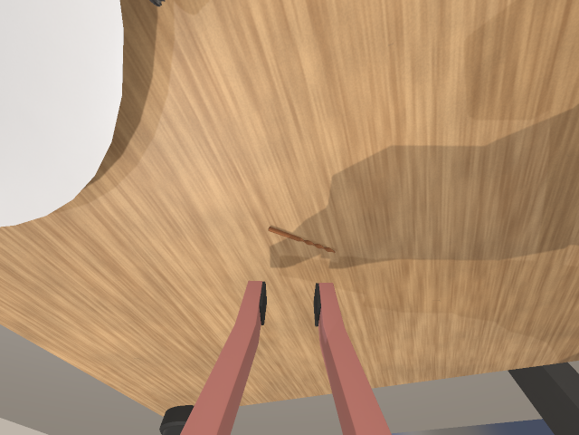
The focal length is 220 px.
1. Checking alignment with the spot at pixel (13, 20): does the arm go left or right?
I'd say left.
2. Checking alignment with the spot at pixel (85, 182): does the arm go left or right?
I'd say left.
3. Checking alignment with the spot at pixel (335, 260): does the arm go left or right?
I'd say right.
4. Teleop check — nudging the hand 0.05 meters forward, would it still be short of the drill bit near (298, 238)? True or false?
false
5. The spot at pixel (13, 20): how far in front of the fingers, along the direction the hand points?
Around 2.1 centimeters to go.
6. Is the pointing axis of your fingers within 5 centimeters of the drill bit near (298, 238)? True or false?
true
